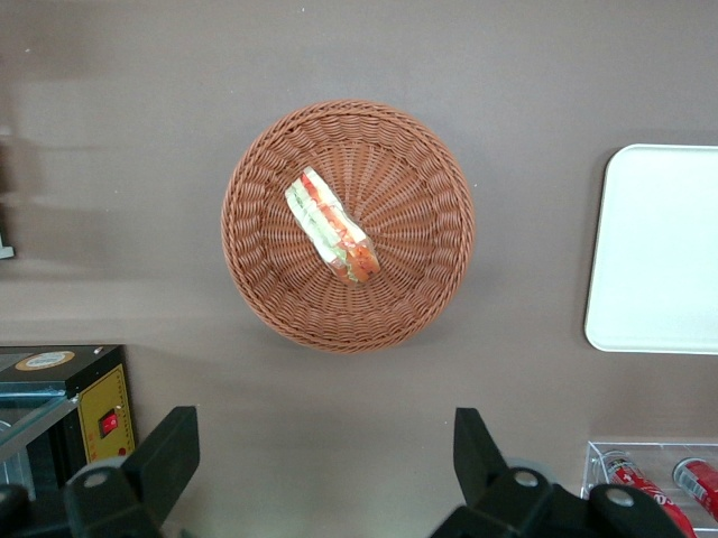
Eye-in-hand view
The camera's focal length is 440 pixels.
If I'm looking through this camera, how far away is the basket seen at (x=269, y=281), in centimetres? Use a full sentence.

Along the camera's viewing axis, the basket seen at (x=269, y=281) is 54.7 centimetres out.

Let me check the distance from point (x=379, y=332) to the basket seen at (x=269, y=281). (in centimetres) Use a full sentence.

In the real scene, point (x=379, y=332) and the basket seen at (x=269, y=281) are separated by 15.1 centimetres, point to point.

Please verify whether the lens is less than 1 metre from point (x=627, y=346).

yep

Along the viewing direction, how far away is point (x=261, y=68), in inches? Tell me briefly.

Point (x=261, y=68) is at a depth of 20.5 inches.

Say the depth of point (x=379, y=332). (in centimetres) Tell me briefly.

The camera sees point (x=379, y=332) at a depth of 53.6 centimetres.

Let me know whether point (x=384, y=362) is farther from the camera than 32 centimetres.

yep

